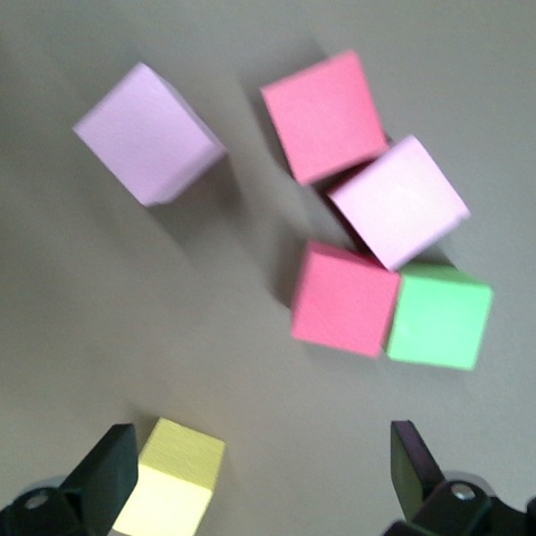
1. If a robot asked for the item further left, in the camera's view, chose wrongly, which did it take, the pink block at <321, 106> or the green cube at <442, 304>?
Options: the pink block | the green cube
the green cube
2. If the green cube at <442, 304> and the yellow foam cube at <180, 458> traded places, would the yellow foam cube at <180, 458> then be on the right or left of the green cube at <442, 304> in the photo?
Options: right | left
right
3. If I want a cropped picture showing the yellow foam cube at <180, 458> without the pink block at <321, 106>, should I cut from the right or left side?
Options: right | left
right
